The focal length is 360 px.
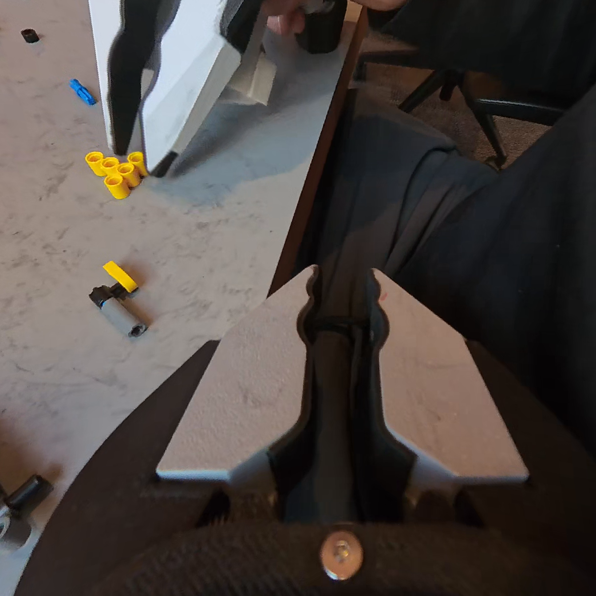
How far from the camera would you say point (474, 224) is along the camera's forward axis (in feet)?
0.52

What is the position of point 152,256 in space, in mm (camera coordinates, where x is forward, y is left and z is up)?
(161, 59, 17)

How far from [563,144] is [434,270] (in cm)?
7.5

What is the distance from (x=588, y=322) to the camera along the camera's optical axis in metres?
0.10

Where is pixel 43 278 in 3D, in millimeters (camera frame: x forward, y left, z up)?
(158, 98, 7)

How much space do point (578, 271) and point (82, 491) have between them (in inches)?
5.50

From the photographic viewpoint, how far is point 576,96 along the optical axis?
244mm

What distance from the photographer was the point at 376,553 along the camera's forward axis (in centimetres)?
4.8

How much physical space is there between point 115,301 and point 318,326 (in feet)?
0.28

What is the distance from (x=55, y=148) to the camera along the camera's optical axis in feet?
0.64

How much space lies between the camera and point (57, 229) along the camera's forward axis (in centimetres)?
17.0

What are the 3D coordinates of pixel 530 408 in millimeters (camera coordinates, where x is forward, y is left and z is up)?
(69, -50, -24)

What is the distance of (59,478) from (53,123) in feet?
0.57

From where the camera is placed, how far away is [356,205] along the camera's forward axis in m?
0.28

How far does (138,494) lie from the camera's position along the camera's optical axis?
0.06 m

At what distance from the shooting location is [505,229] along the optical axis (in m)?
0.14
